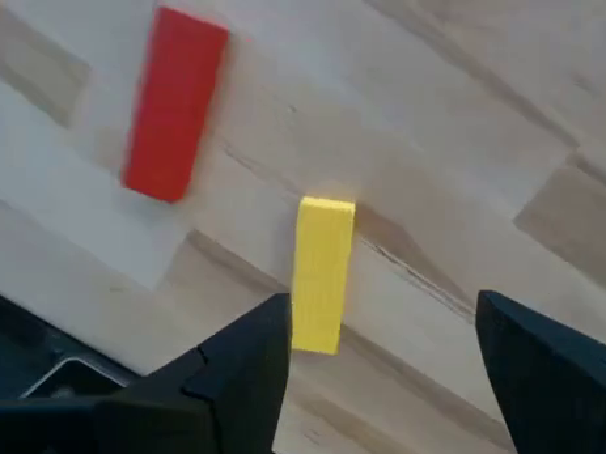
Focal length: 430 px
On which side should I place a label so it stays clear of the red block at (187, 43), left or right? -> Right.
If this image were displayed mirrored, would the red block at (187, 43) show up on the right or left half? -> Right.
